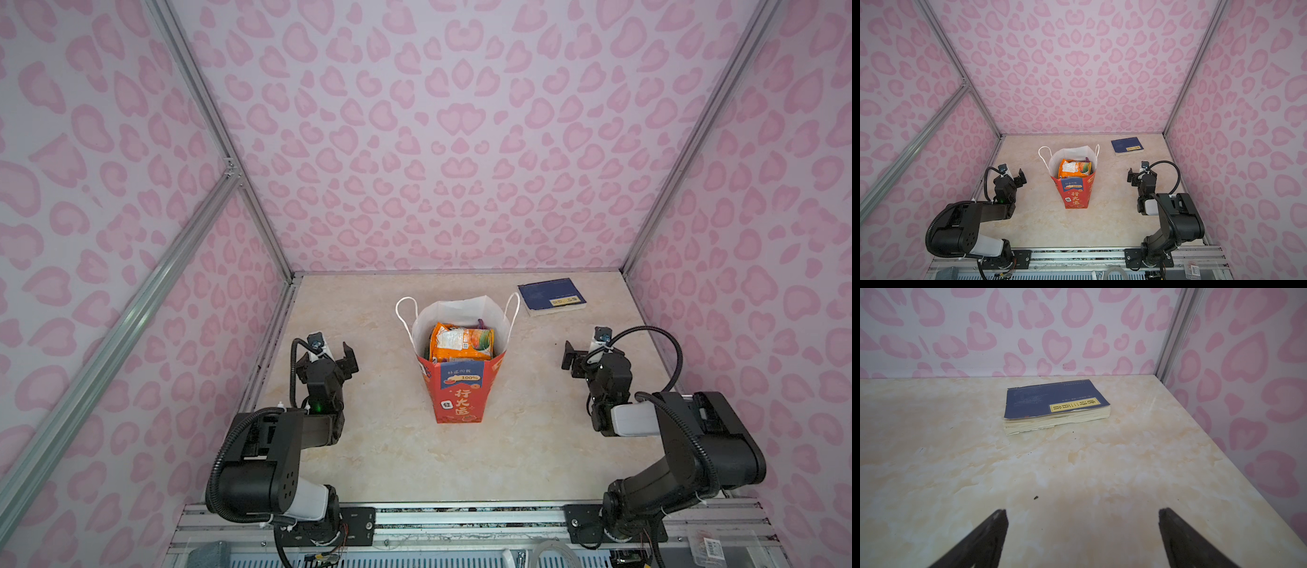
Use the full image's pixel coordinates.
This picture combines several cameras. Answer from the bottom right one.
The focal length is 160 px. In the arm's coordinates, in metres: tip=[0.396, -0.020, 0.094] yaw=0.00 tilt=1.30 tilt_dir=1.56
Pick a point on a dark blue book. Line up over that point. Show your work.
Dark blue book: at (1053, 401)
Spot straight below the gripper: (1078, 554)
Gap right in the picture ≈ -0.050 m
Gap up in the picture ≈ 0.222 m
Picture right, in the arm's axes = (cos(yaw), sin(yaw)) = (cos(0.00), sin(0.00)) = (1.000, 0.000)
Picture up, in the arm's axes = (-sin(yaw), cos(yaw)) = (0.000, 1.000)
Move = gap right * picture right + gap up * picture up = -0.050 * (1.000, 0.000) + 0.222 * (0.000, 1.000) = (-0.050, 0.222) m
Goal = tip + move = (0.396, -0.020) + (-0.050, 0.222) = (0.346, 0.202) m
Distance to move = sqrt((-0.050)^2 + 0.222^2) = 0.228 m
Already lined up (within 0.02 m)? 0.228 >= 0.02, so no
